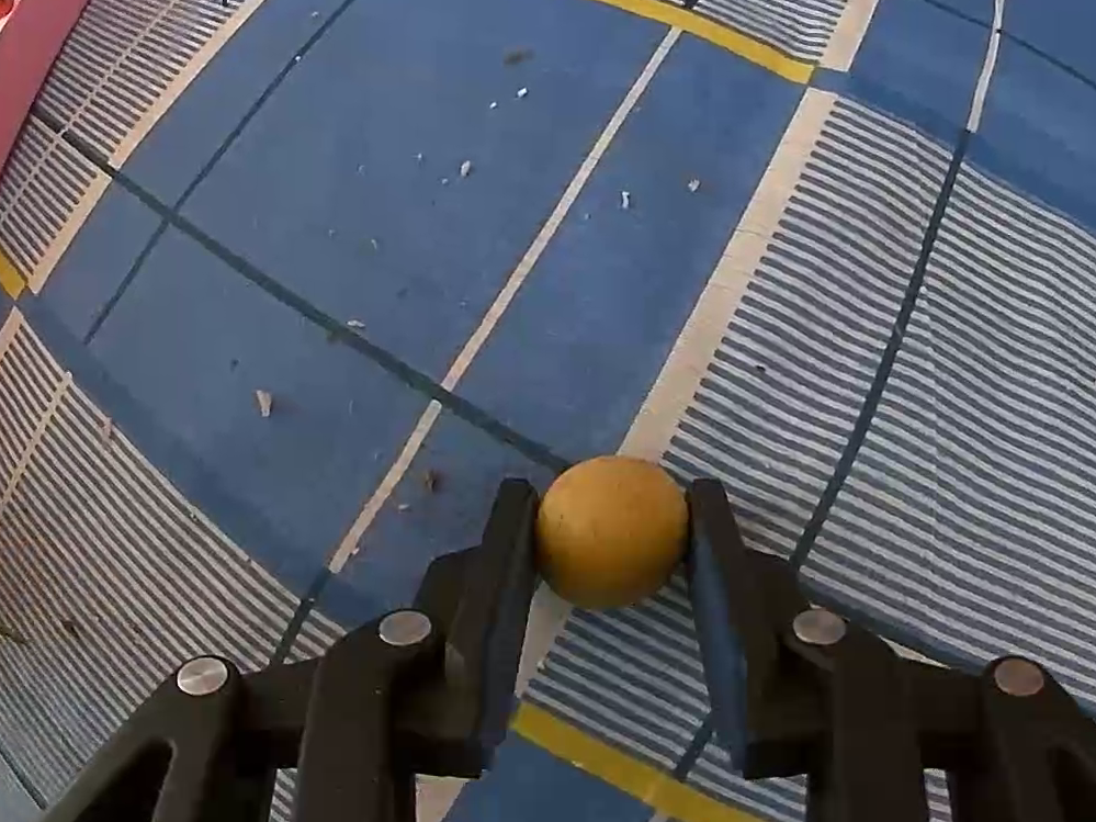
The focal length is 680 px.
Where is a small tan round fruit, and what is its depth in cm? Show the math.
Pixel: (614, 531)
Endpoints: (537, 534), (688, 529)
Size in the image = √((688 − 537)² + (534 − 529)²) = 151 px
Real size ≈ 2.5 cm
Depth = focal length × real size / size in the image = 680 × 2.5 / 151 = 11.3 cm
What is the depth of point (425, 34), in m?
0.165
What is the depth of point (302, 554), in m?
0.120
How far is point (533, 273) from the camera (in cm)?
13.9
